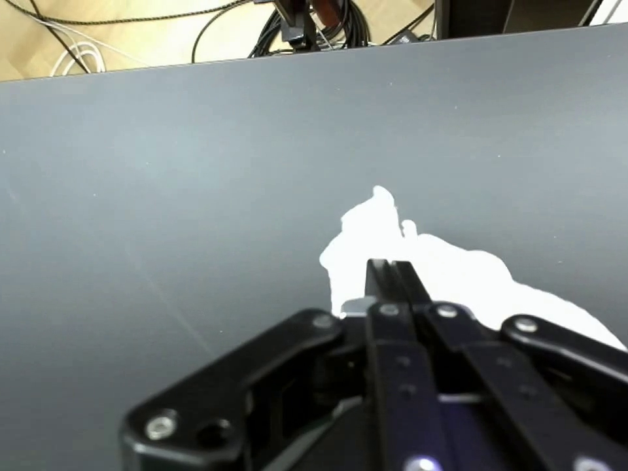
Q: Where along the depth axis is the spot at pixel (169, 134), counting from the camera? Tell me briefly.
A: About 0.427 m.
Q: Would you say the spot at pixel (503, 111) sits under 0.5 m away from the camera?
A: Yes
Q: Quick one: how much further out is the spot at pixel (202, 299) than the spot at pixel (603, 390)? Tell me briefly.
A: Roughly 0.308 m.
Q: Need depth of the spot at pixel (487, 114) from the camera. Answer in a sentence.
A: I'd say 0.360 m.
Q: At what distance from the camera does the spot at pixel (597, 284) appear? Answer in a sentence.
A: I'd say 0.339 m.
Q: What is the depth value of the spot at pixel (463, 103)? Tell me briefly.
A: Roughly 0.365 m.
